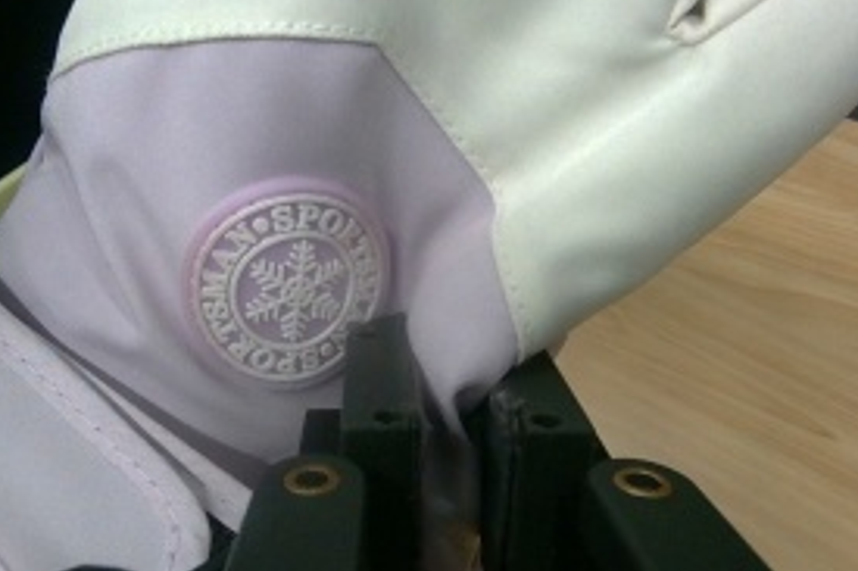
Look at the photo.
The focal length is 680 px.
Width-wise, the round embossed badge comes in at 2.2cm.
